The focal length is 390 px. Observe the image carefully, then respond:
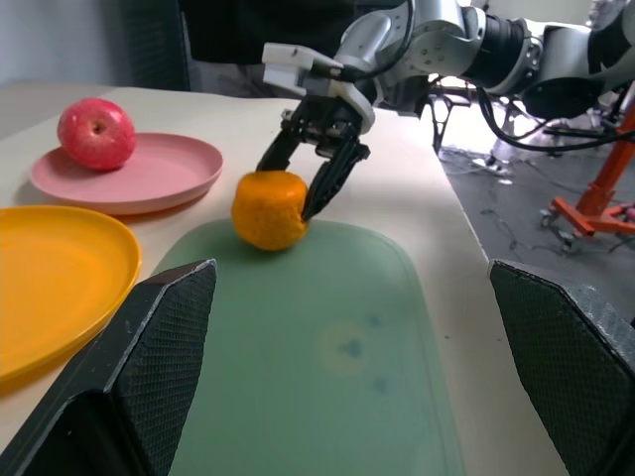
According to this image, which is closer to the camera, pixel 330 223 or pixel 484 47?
pixel 484 47

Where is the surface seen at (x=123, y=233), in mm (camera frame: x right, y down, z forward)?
(-162, -5, 324)

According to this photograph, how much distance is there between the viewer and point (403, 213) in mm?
420

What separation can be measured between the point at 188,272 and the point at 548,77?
35.9 cm

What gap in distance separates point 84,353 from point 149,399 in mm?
13

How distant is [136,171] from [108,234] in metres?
0.14

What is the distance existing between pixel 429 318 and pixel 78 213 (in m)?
0.31

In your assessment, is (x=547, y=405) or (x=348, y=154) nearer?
(x=547, y=405)

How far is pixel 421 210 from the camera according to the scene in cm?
43.0

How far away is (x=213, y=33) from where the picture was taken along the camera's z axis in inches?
33.28

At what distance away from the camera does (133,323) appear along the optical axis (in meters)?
0.07

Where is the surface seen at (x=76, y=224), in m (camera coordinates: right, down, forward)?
(-0.209, -0.013, 0.337)

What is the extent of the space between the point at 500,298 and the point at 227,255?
266 mm

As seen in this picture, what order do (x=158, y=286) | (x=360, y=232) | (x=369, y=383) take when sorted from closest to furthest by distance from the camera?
(x=158, y=286) → (x=369, y=383) → (x=360, y=232)

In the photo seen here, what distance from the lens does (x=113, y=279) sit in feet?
0.96

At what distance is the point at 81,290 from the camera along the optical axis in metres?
0.28

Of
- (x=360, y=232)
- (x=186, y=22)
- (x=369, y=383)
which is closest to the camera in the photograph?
(x=369, y=383)

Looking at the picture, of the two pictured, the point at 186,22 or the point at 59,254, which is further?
the point at 186,22

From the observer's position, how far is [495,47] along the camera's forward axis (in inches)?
12.81

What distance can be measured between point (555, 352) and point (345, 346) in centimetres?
19.3

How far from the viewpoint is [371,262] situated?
1.111ft

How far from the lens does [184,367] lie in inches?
3.09

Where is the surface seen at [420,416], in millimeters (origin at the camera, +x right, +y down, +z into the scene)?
(58, 100, 220)
